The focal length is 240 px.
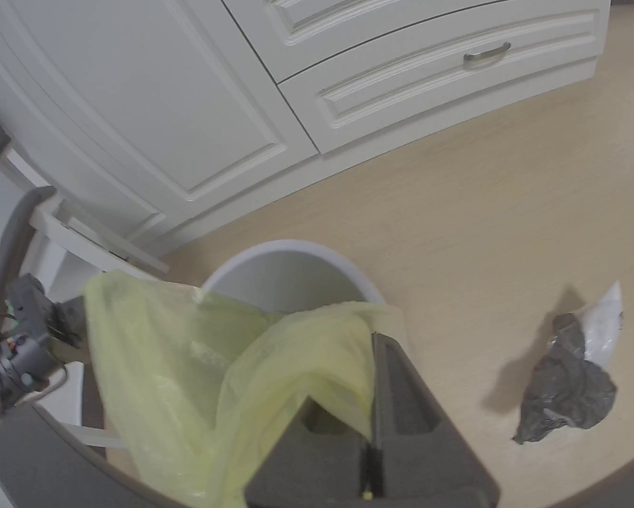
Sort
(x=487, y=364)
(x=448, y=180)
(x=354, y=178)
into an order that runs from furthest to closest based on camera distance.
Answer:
(x=354, y=178), (x=448, y=180), (x=487, y=364)

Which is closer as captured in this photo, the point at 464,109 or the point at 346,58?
the point at 346,58

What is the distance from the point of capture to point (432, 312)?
0.351m

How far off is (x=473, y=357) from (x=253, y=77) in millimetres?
559

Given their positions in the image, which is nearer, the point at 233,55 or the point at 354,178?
the point at 233,55

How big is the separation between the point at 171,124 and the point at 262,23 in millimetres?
259

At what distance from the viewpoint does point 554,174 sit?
30.6 centimetres

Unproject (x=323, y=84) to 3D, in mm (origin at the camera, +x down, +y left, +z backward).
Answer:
(-293, -1, -370)

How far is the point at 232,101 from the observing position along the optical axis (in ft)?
1.277

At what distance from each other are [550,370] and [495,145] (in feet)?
1.419

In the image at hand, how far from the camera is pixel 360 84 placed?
14.70 inches

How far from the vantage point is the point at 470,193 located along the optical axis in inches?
15.22

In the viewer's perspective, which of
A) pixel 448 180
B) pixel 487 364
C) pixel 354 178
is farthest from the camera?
pixel 354 178

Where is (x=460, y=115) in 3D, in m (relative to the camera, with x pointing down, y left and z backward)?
(-0.308, -0.317, -0.434)

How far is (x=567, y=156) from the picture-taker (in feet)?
0.975

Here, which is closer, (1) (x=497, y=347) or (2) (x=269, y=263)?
(2) (x=269, y=263)

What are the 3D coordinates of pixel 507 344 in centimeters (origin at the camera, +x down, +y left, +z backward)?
(14.0, -25.8, -27.6)

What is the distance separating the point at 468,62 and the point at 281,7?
0.355m

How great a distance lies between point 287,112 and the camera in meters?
0.417

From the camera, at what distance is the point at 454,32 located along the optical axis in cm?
27.1

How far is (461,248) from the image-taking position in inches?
14.26

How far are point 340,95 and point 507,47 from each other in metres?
0.352

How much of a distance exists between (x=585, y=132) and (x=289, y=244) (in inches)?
24.92
